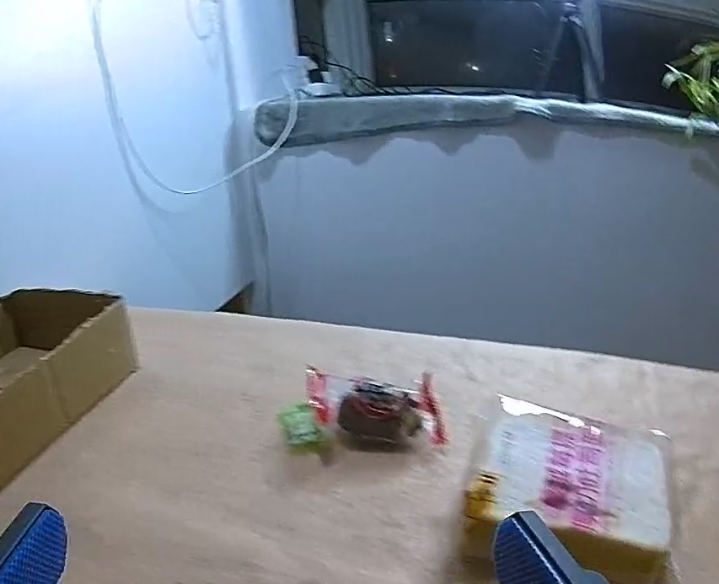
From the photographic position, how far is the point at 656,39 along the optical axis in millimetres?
1203

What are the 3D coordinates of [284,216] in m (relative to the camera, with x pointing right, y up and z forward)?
(-0.127, 0.131, 0.890)

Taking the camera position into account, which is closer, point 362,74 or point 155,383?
point 155,383

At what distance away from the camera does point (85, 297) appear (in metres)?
0.398

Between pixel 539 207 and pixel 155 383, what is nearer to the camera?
pixel 155 383

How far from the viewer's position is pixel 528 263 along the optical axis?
0.794 meters

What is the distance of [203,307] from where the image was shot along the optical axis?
80.8 cm

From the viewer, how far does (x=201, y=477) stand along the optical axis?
0.909 feet

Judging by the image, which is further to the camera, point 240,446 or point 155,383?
point 155,383

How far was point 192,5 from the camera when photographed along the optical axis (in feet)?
2.320

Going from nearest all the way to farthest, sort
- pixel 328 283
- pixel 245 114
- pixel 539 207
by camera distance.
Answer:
pixel 539 207 < pixel 245 114 < pixel 328 283

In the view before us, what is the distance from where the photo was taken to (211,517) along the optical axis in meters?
0.247

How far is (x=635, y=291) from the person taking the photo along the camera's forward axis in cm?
75.3

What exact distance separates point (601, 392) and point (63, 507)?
36.9 centimetres

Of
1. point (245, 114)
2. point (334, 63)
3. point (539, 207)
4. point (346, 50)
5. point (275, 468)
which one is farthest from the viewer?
point (346, 50)

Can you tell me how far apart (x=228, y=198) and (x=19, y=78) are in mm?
454

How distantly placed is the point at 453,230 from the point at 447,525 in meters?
0.620

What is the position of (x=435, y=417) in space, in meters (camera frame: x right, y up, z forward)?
(0.047, -0.075, 0.309)

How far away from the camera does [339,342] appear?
1.409 ft

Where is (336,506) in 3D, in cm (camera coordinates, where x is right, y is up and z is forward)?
(-1.0, -11.2, 25.7)

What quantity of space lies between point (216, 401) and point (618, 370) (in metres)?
0.311

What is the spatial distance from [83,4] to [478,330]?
754 mm

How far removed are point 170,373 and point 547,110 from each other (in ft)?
2.085
